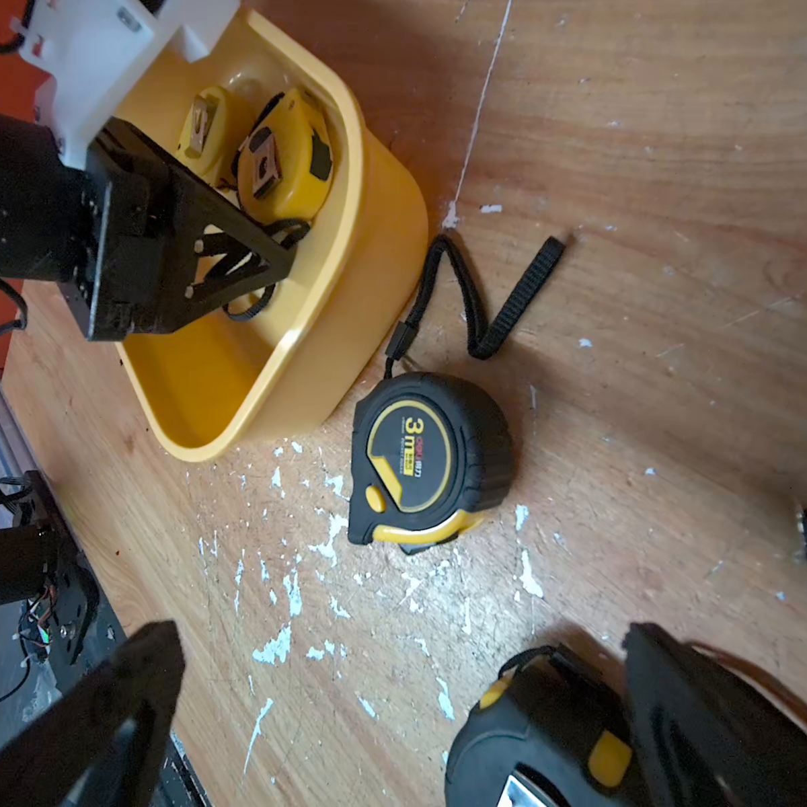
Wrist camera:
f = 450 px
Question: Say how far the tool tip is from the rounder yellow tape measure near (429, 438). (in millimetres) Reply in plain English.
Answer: The separation between the fingertips and the rounder yellow tape measure near (429, 438) measures 76 millimetres.

